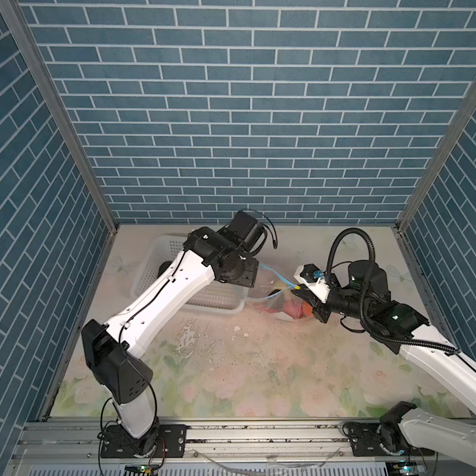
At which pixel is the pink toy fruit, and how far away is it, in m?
(295, 307), 0.791 m
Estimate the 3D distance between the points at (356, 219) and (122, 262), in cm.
93.9
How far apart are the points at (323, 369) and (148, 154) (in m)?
0.88
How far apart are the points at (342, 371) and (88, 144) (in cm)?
106.1
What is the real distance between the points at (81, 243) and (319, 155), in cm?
87.1
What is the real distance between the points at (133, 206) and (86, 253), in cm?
25.2
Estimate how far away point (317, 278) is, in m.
0.63
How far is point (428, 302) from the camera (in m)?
1.05
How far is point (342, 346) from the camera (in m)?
0.92
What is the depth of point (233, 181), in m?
1.11
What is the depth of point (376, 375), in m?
0.86
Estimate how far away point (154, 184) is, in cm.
111.8
